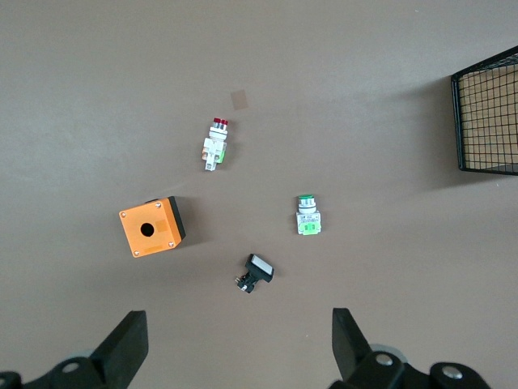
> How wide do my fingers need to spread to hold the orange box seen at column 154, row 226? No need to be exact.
It measures about 9 centimeters.
